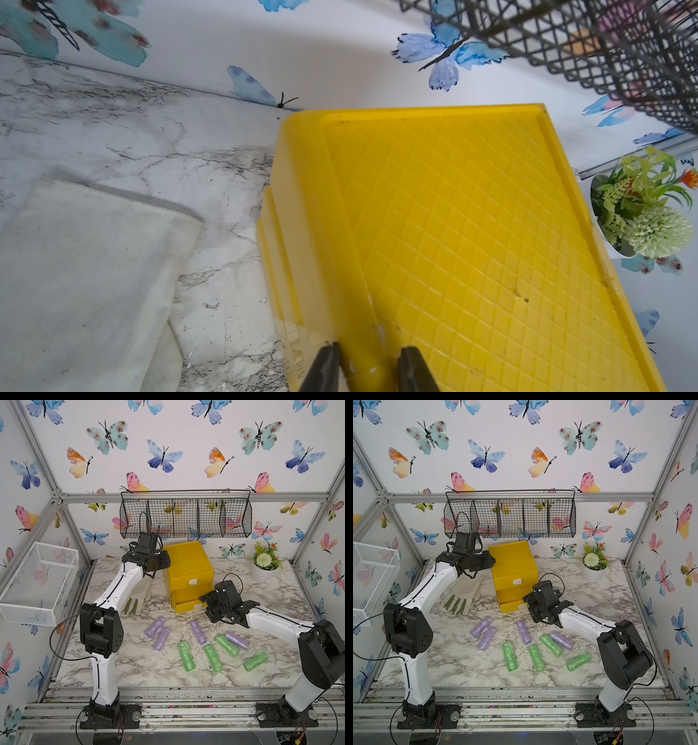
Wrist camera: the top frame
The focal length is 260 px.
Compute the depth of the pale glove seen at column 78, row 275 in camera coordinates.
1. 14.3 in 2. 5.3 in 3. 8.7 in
3.
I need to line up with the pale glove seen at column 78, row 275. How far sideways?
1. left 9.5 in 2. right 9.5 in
1.
